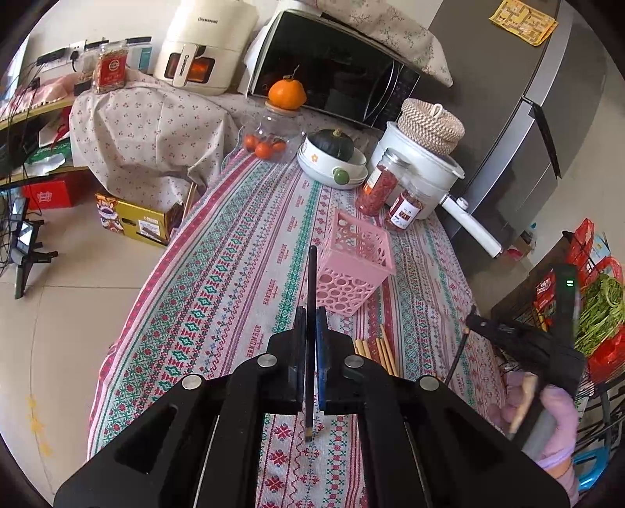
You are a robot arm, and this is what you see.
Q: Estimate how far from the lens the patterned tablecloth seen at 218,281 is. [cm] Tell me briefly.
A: Estimated at 27.7 centimeters.
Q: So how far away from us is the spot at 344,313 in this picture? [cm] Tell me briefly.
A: Estimated at 31.1 centimeters.
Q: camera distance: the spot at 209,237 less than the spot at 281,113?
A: yes
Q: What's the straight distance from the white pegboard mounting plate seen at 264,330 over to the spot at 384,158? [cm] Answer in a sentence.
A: There isn't a white pegboard mounting plate in this view.
